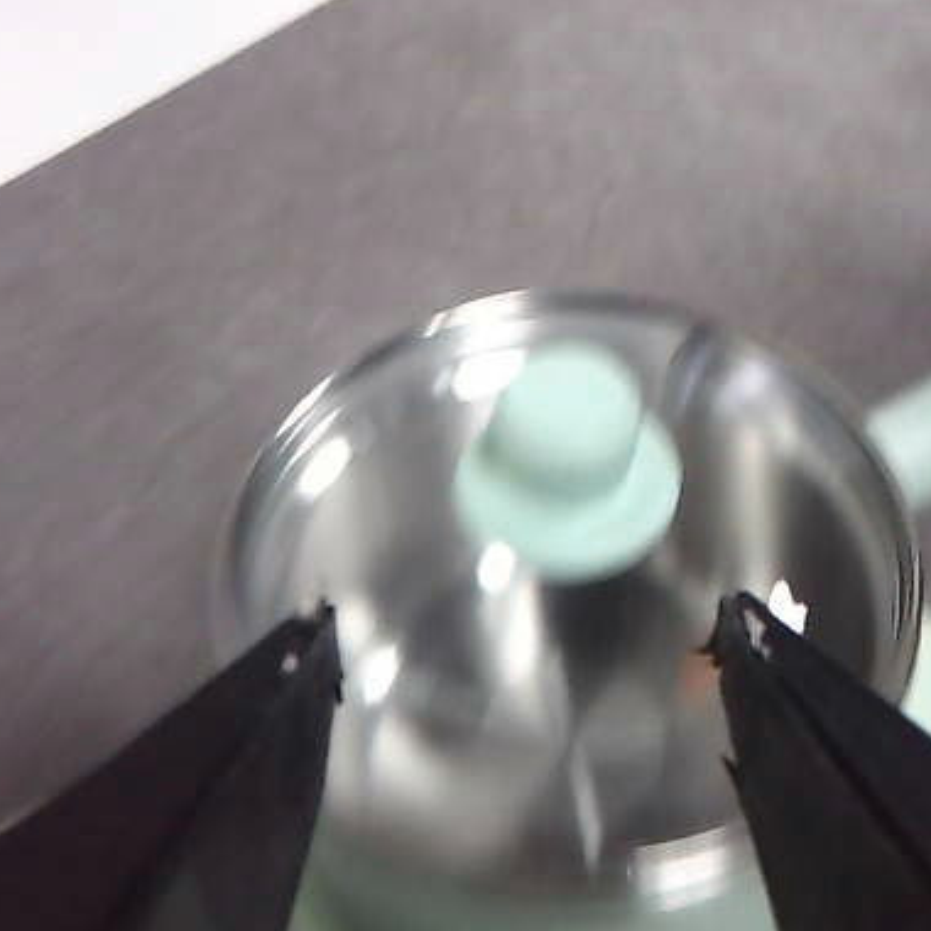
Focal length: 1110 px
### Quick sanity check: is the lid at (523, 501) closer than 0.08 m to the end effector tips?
No

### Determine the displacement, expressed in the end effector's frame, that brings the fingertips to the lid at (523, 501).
0.002 m to the left; 0.042 m down; 0.113 m forward

